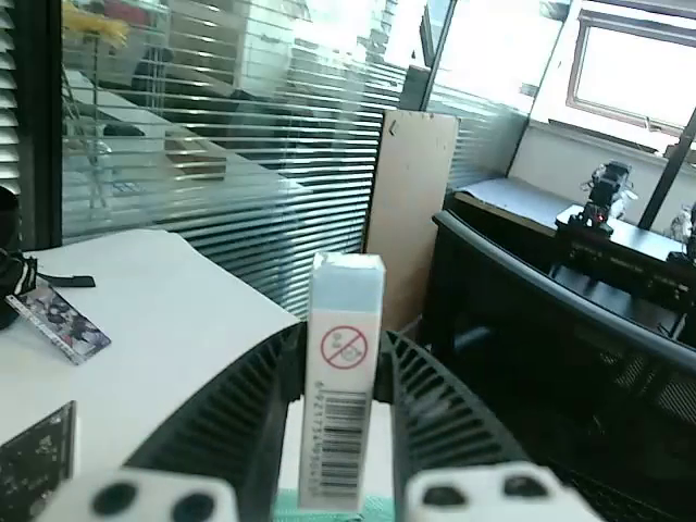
Question: How far off is the point at (x=258, y=385) from whoever took this picture in mm?
Answer: 104

Question: Let me know the depth of the point at (x=621, y=194). (Unit: mm)
Answer: 1244

Question: How far into the scene is the point at (x=402, y=52), counting from the camera in mm?
Answer: 1166

Question: Give the depth of the point at (x=326, y=24) relative to the camera. (Unit: mm)
Answer: 935

Question: Which is the more distant of the point at (x=679, y=47) and the point at (x=303, y=274)?
Answer: point at (x=679, y=47)

Question: i need the depth for the point at (x=197, y=116)
(Unit: mm)
Answer: 794

